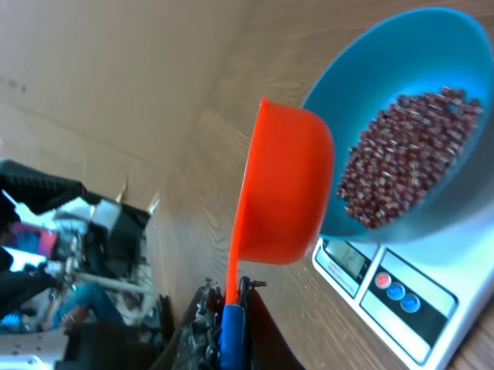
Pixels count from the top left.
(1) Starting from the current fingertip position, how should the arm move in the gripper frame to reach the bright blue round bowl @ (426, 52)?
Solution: 0.139m to the right, 0.056m up and 0.197m forward
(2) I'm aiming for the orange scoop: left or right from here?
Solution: right
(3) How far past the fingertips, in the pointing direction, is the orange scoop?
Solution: 0.035m
